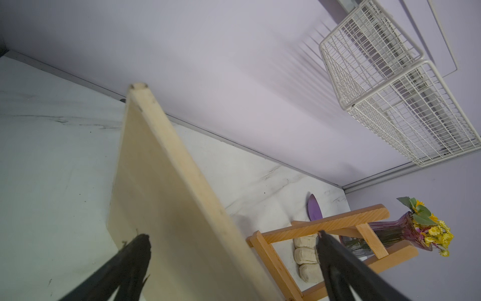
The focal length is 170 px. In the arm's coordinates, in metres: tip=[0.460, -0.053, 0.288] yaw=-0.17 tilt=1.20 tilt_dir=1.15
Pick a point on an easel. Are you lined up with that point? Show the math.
Easel: at (348, 224)
Going straight down, the gripper lands at: (147, 273)
Error right in the image ≈ 0.290 m
Error up in the image ≈ 0.068 m
Image right, in the arm's axes = (cos(yaw), sin(yaw)) = (cos(-0.17), sin(-0.17)) = (0.986, -0.169)
Image up, in the arm's axes = (-sin(yaw), cos(yaw)) = (0.169, 0.986)
Move = error right × image right + error up × image up = 0.290 × (0.986, -0.169) + 0.068 × (0.169, 0.986) = (0.297, 0.018) m
Target = tip + move = (0.460, -0.053) + (0.297, 0.018) = (0.757, -0.035) m
Length of the move = √(0.297² + 0.018²) = 0.298 m
Lined up (within 0.02 m)? 0.298 ≥ 0.02, so no
